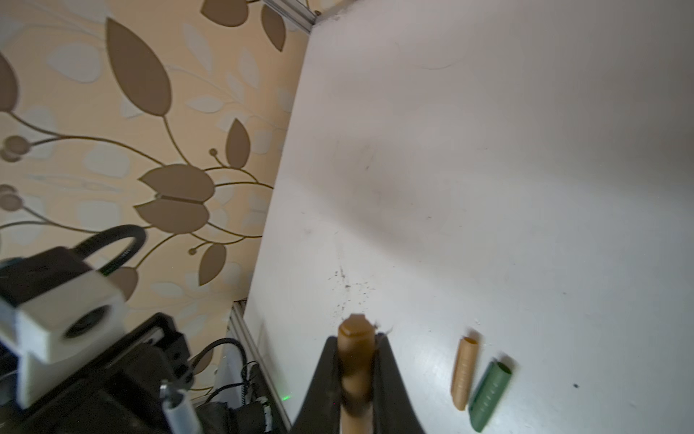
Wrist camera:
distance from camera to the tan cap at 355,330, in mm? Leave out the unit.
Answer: 81
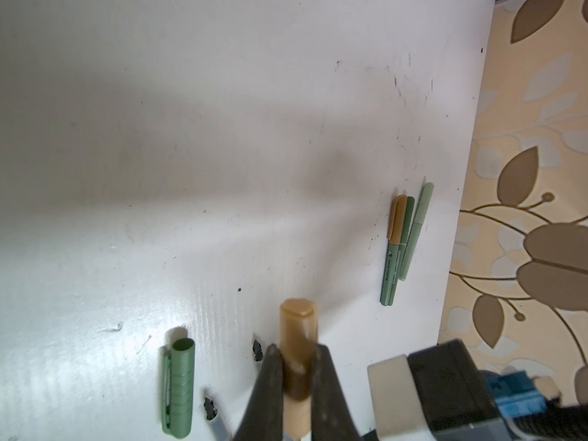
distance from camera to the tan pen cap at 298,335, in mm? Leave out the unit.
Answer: 81
